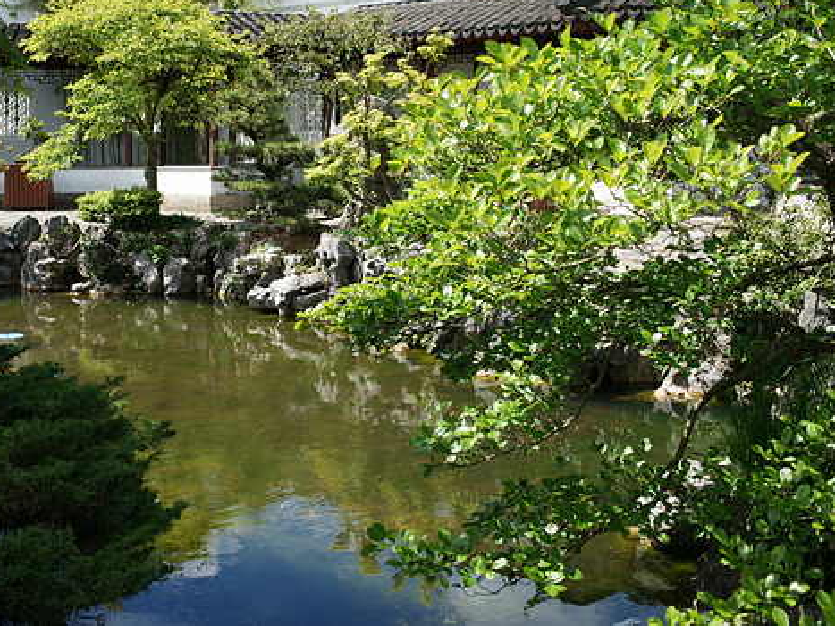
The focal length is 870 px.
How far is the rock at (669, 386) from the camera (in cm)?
728.1
